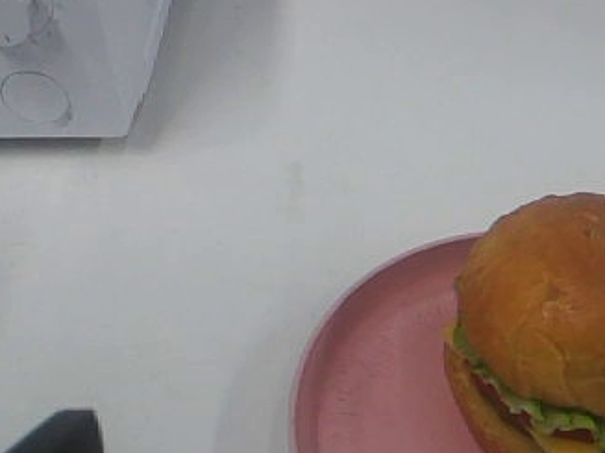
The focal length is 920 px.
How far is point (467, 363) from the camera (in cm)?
39.0
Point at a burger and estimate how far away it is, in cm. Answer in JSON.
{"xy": [592, 307], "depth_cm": 33.3}
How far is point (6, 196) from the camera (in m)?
0.513
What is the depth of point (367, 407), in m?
0.412
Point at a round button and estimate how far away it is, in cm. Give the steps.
Location: (34, 95)
Edges: (2, 97), (67, 97)
Size in pixels = 67 − 2 = 65 px
True size ≈ 3.4 cm
Depth = focal length × true size / size in pixels = 920 × 3.4 / 65 = 48.1 cm
